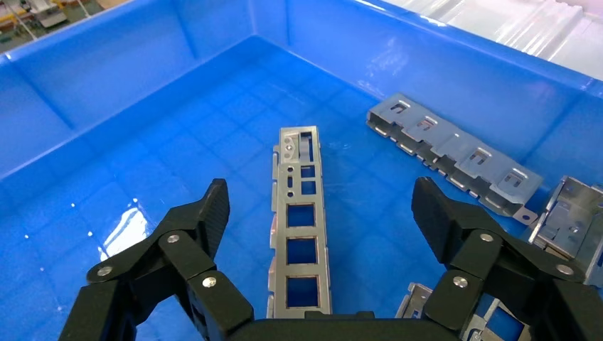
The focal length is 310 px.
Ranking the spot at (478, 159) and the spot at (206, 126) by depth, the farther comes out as the spot at (206, 126).
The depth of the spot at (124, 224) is 0.232 m.
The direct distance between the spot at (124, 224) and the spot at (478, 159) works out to 0.263 m.
